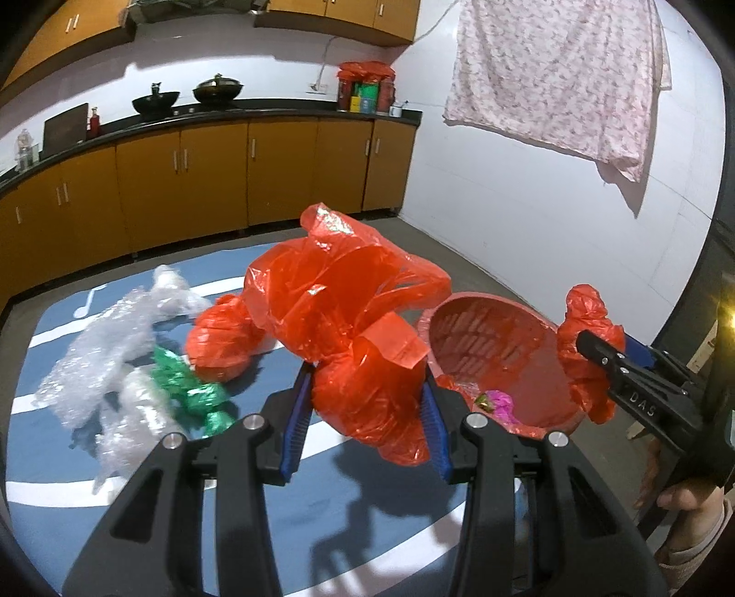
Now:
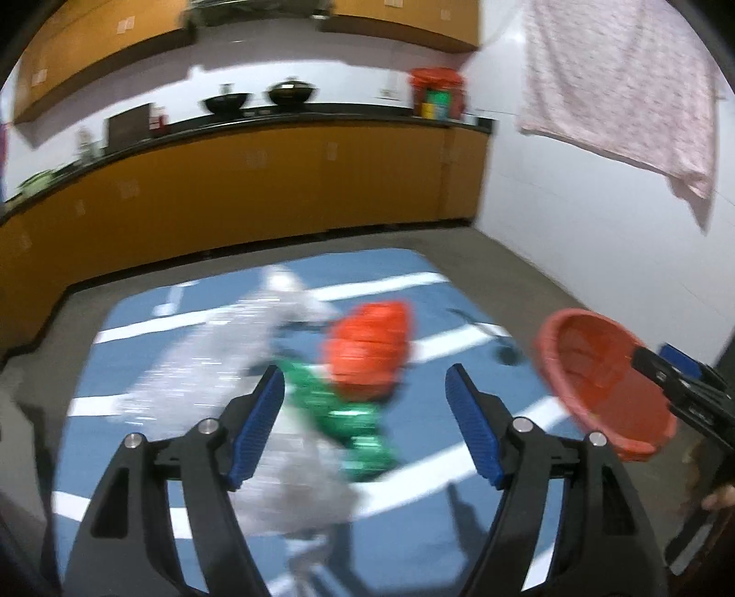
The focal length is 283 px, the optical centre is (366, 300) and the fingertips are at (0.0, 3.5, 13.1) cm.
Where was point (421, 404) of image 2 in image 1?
[272, 386]
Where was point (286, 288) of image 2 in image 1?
[168, 285]
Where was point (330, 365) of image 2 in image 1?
[188, 351]
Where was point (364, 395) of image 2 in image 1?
[214, 377]
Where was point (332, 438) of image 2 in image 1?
[190, 416]
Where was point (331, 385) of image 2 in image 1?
[190, 368]
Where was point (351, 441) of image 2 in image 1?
[207, 418]
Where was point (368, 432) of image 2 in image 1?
[217, 409]
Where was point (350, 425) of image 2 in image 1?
[201, 404]
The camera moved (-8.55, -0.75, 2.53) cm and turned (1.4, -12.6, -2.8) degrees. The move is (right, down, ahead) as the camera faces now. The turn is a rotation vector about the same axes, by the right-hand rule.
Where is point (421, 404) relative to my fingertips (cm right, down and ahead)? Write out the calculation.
Match in image 1: (272, 386)
Lens distortion: too large to triangulate
Estimated depth ~ 24.3 cm
Right of the camera ~ 5.1 cm
Down from the camera ~ 9.6 cm
From the fingertips = (right, down, depth) - fingertips = (5.1, 9.6, 24.3) - (0.0, 3.5, 13.1) = (5.1, 6.1, 11.2) cm
Between the fingers? no
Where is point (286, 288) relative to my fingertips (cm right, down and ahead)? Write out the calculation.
Match in image 1: (168, 285)
Lens distortion: too large to triangulate
Estimated depth ~ 31.1 cm
Right of the camera ~ -9.0 cm
Down from the camera ~ -1.4 cm
From the fingertips = (right, down, depth) - fingertips = (-9.0, -1.4, 31.1) - (0.0, 3.5, 13.1) = (-9.0, -4.9, 18.0) cm
Between the fingers? no
